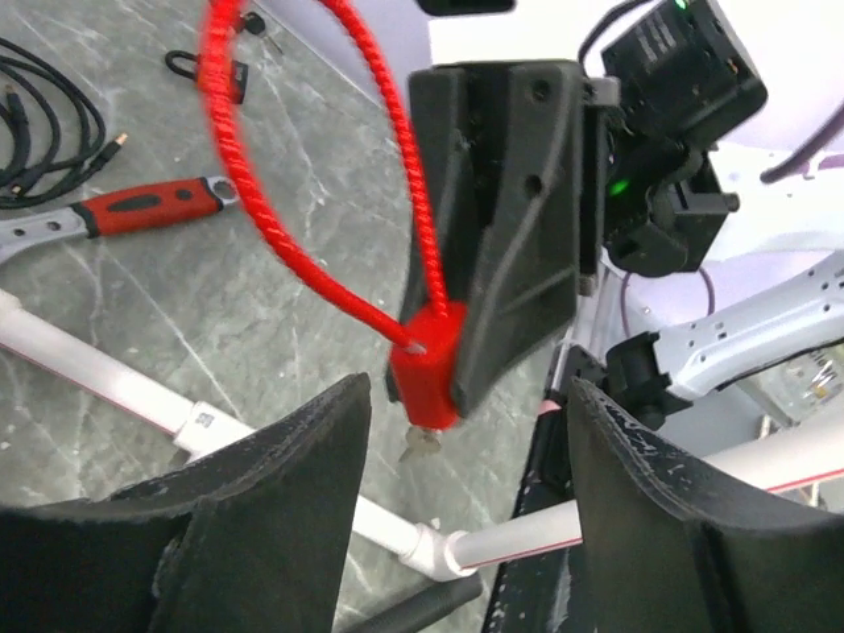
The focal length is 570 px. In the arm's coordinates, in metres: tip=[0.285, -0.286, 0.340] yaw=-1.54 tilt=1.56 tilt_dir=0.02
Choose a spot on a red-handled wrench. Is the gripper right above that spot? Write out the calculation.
Red-handled wrench: at (157, 205)
Spot straight below the gripper: (186, 601)
Offset right in the picture ~ -0.118 m
Offset up in the picture ~ 0.272 m
Picture right, in the arm's axes = (cos(yaw), sin(yaw)) = (cos(-1.54), sin(-1.54)) = (0.031, -1.000)
Picture up, in the arm's axes = (-sin(yaw), cos(yaw)) = (1.000, 0.031)
Move = offset right * picture right + offset up * picture up = -0.118 * (0.031, -1.000) + 0.272 * (1.000, 0.031) = (0.268, 0.126) m
Goal = tip + move = (0.285, -0.286) + (0.268, 0.126) = (0.553, -0.160) m
Distance to move = sqrt(0.268**2 + 0.126**2) = 0.296 m
Lined up (within 0.02 m)? 0.296 >= 0.02, so no
